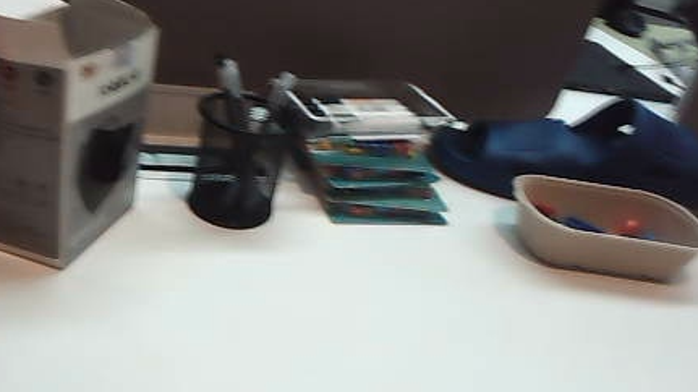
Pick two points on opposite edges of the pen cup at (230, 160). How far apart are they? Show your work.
Physical span ≈ 7.5 cm
Endpoints: (197, 157), (280, 166)
Span in the image = √((280 - 197)² + (166 - 157)²) = 83 px
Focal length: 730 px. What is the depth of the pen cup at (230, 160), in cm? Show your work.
Depth = focal length · physical span / span in the image = 730 · 7.5 / 83 = 66.0 cm
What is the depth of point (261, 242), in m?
0.66
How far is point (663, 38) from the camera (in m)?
1.61
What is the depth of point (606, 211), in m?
0.78
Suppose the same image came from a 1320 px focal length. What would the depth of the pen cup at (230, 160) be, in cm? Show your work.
Depth = focal length · physical span / span in the image = 1320 · 7.5 / 83 = 119.3 cm
